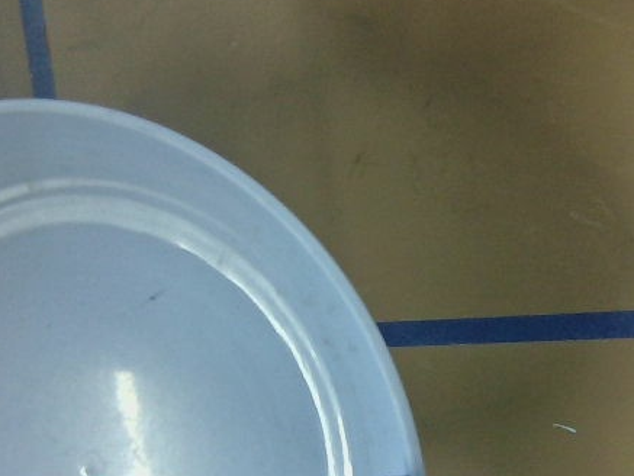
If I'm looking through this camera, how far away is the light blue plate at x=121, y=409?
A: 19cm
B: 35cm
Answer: A
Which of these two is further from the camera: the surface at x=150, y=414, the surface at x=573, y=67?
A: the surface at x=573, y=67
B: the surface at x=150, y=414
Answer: A
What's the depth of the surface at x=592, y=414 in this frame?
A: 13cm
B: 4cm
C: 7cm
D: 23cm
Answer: D
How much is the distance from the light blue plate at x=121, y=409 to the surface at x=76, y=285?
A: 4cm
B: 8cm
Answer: A
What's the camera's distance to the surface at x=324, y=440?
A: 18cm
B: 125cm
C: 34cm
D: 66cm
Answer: A
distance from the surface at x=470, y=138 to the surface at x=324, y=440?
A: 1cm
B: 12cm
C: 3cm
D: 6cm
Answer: B
